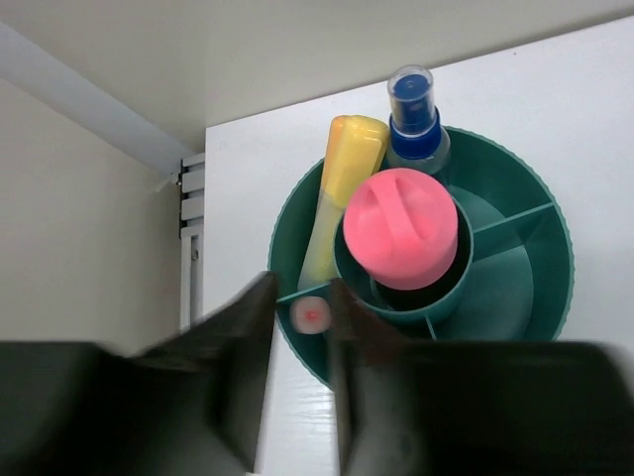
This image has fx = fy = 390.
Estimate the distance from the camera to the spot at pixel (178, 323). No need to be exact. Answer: 36cm
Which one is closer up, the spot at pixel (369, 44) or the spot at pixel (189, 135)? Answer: The spot at pixel (369, 44)
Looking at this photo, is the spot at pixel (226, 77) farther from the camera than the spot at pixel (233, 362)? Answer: Yes
